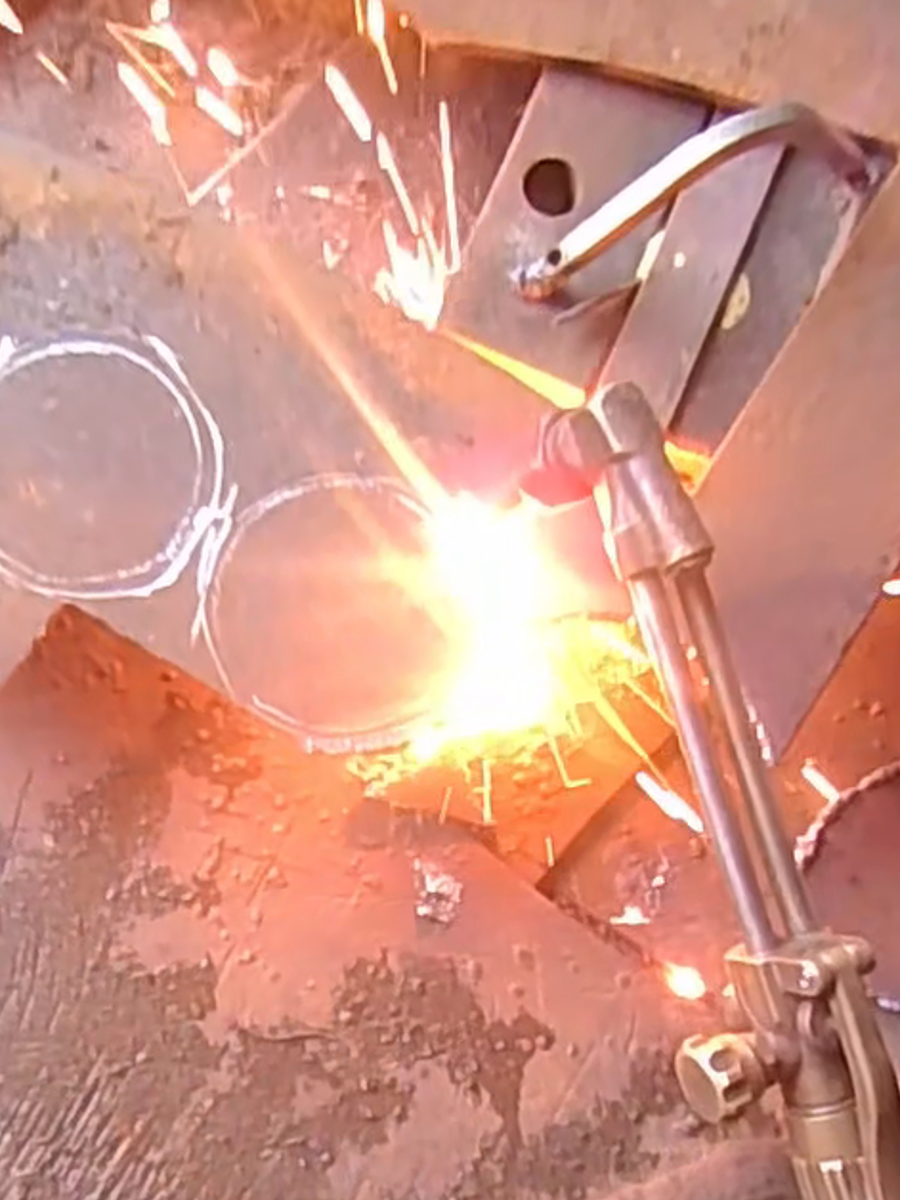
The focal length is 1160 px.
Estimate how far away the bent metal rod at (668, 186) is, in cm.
38.7
